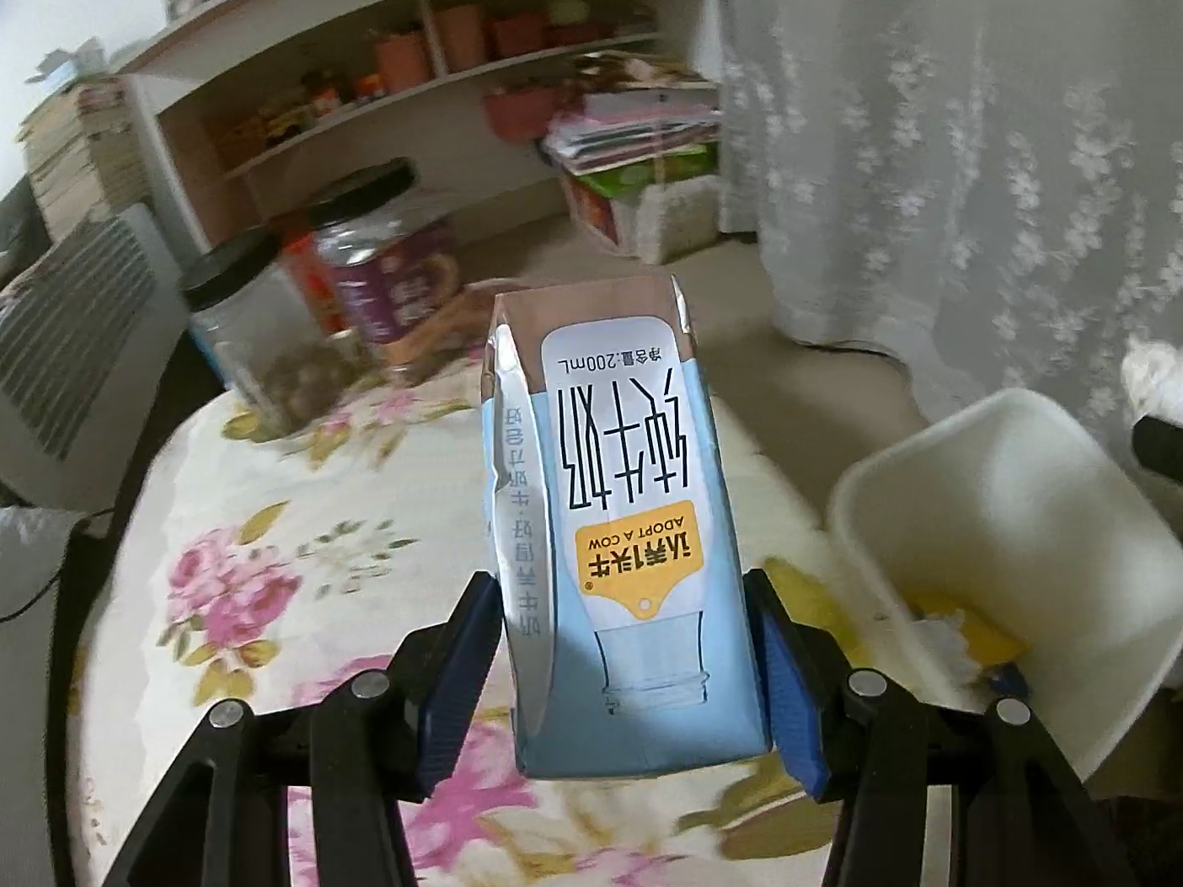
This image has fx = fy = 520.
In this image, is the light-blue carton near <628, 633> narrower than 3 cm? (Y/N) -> N
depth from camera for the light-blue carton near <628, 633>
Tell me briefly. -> The depth is 10.1 cm.
